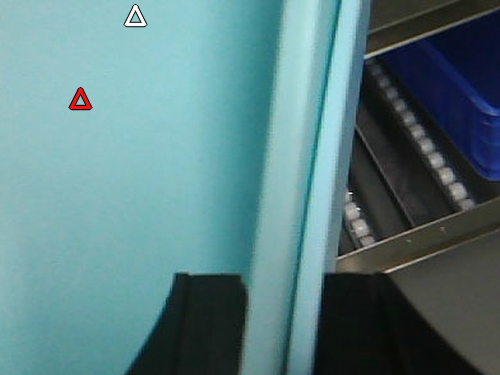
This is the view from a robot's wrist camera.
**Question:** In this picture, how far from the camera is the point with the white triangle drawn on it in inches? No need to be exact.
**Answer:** Around 7 inches.

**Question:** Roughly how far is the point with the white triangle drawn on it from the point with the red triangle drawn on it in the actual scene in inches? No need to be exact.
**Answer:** Estimated: 1 inch.

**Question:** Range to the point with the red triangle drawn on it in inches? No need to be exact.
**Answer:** Roughly 7 inches.

